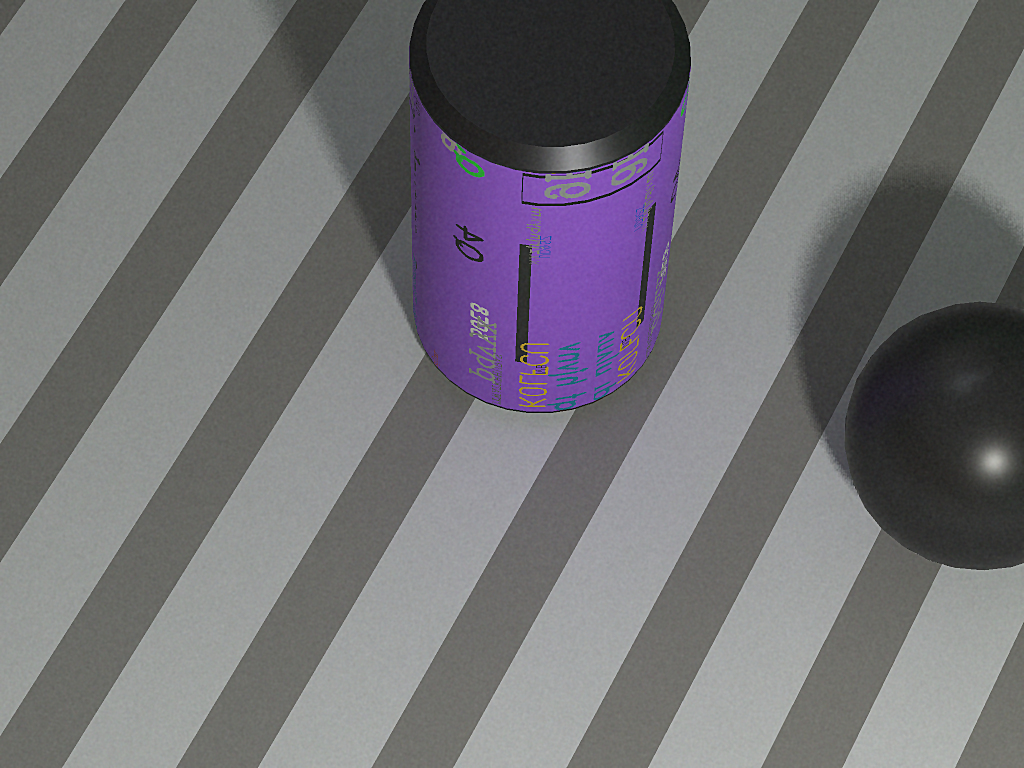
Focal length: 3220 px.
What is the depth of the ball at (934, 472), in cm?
78.6
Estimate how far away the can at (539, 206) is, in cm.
79.6
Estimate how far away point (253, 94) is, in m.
0.89
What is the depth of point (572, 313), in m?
0.79
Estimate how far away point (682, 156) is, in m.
0.88
